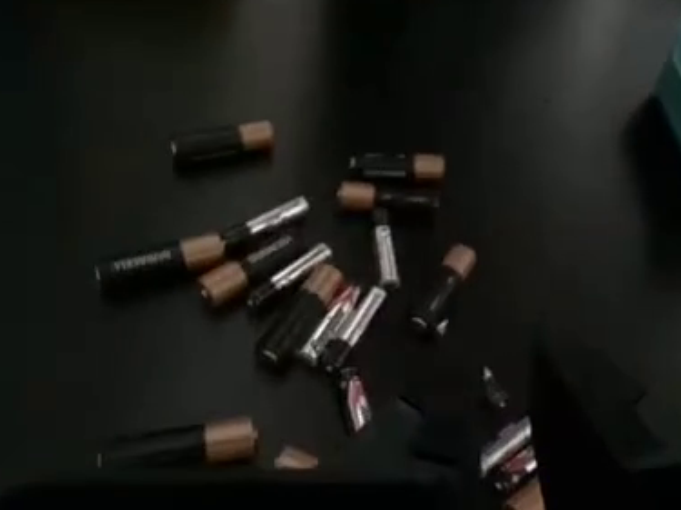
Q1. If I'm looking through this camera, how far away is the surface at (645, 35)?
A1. about 45.3 centimeters

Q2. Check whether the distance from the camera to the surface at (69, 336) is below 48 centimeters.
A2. yes

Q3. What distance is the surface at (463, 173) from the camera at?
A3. about 32.5 centimeters

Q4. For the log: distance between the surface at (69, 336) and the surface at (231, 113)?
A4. about 14.4 centimeters

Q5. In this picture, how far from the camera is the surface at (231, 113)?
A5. about 33.0 centimeters

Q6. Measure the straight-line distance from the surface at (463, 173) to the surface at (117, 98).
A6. about 18.5 centimeters

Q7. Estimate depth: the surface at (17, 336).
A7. about 24.2 centimeters

